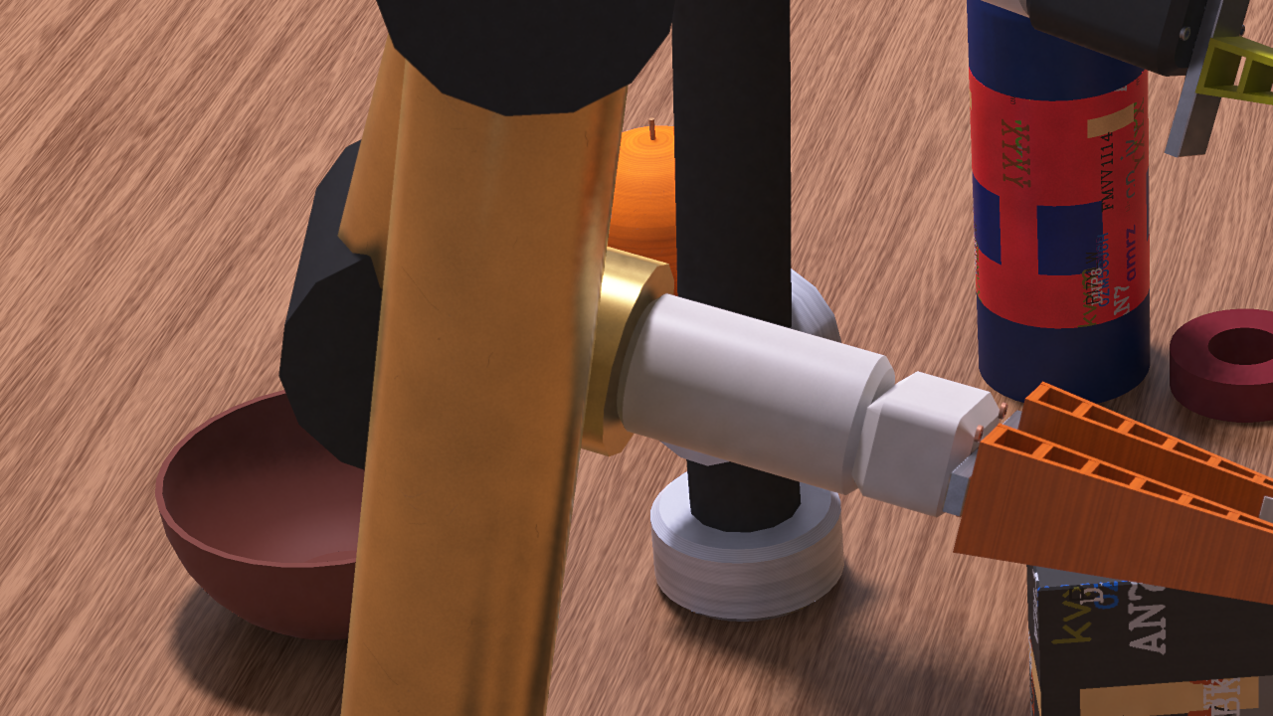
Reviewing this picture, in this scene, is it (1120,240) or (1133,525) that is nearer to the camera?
(1133,525)

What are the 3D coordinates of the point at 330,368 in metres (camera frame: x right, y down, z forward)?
(-0.090, 0.003, 1.197)

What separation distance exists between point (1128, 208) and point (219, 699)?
441mm

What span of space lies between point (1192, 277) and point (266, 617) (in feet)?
1.607

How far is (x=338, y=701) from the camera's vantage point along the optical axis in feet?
5.315

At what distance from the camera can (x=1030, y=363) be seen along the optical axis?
1.766 metres

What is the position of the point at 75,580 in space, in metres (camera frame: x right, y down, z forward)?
(-0.236, 0.094, 1.710)

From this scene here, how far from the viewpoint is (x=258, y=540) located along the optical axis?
67.08 inches

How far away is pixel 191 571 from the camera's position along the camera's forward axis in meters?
1.634

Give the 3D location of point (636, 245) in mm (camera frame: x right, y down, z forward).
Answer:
(0, -51, 1834)

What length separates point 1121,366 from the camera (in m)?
1.771

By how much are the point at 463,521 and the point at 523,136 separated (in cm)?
12.2

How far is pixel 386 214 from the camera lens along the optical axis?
3.792ft

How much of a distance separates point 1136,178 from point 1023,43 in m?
0.088

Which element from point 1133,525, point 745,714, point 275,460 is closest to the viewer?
point 1133,525

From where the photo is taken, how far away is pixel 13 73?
2137 millimetres

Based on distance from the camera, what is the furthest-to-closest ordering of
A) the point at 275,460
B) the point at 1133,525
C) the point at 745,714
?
the point at 275,460
the point at 745,714
the point at 1133,525

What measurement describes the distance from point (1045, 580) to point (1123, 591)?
26mm

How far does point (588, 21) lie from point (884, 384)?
0.662 feet

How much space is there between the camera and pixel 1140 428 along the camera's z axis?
1.212 meters

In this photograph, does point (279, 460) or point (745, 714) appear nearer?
point (745, 714)

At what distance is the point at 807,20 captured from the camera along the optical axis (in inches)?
83.61
